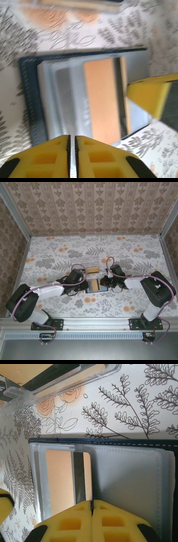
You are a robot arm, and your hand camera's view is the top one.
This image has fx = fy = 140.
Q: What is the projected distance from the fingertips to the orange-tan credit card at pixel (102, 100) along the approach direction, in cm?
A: 4.9 cm
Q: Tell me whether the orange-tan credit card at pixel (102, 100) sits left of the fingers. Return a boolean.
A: False
